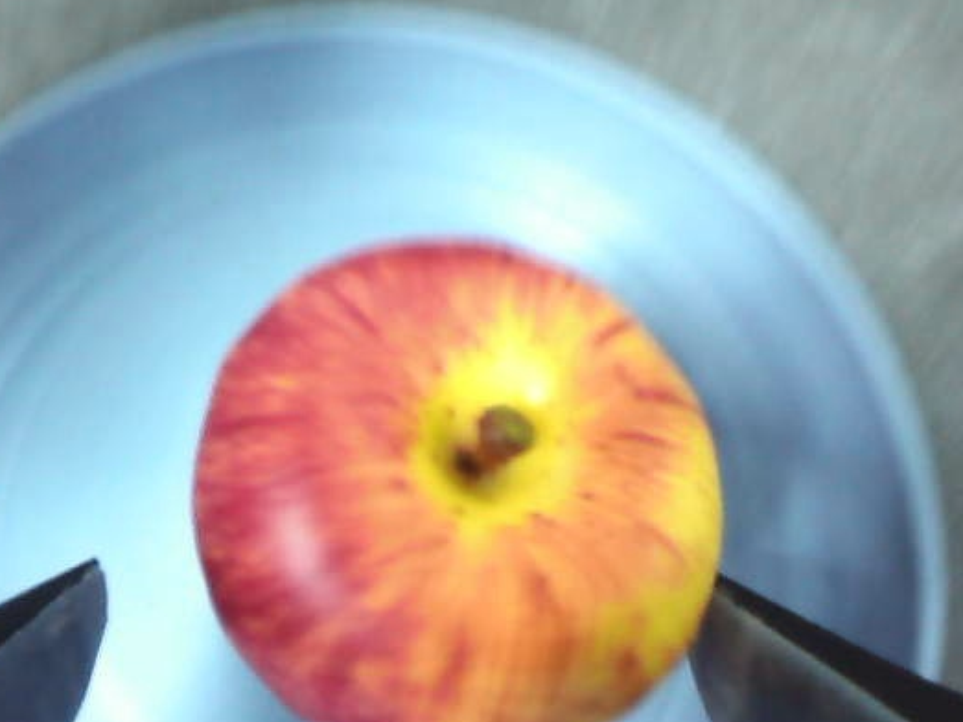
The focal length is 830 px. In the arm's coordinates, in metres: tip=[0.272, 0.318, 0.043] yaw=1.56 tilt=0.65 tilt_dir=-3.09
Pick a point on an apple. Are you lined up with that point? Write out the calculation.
Apple: at (444, 501)
Going straight down, the gripper lands at: (402, 583)
Offset right in the image ~ 0.006 m
Offset up in the image ~ 0.006 m
Image right, in the arm's axes = (cos(yaw), sin(yaw)) = (cos(1.56), sin(1.56)) = (0.011, 1.000)
Image up, in the arm's axes = (-sin(yaw), cos(yaw)) = (-1.000, 0.011)
Move = offset right * image right + offset up * image up = 0.006 * (0.011, 1.000) + 0.006 * (-1.000, 0.011) = (-0.006, 0.006) m
Goal = tip + move = (0.272, 0.318) + (-0.006, 0.006) = (0.266, 0.324) m
Distance to move = sqrt((-0.006)**2 + 0.006**2) = 0.008 m
Lined up (within 0.02 m)? 0.008 < 0.02, so yes
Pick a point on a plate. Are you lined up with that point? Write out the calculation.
Plate: at (76, 260)
Going straight down, the gripper lands at: (402, 583)
Offset right in the image ~ -0.073 m
Offset up in the image ~ 0.071 m
Image right, in the arm's axes = (cos(yaw), sin(yaw)) = (cos(1.56), sin(1.56)) = (0.011, 1.000)
Image up, in the arm's axes = (-sin(yaw), cos(yaw)) = (-1.000, 0.011)
Move = offset right * image right + offset up * image up = -0.073 * (0.011, 1.000) + 0.071 * (-1.000, 0.011) = (-0.072, -0.072) m
Goal = tip + move = (0.272, 0.318) + (-0.072, -0.072) = (0.200, 0.246) m
Distance to move = sqrt((-0.072)**2 + (-0.072)**2) = 0.102 m
Lined up (within 0.02 m)? 0.102 >= 0.02, so no
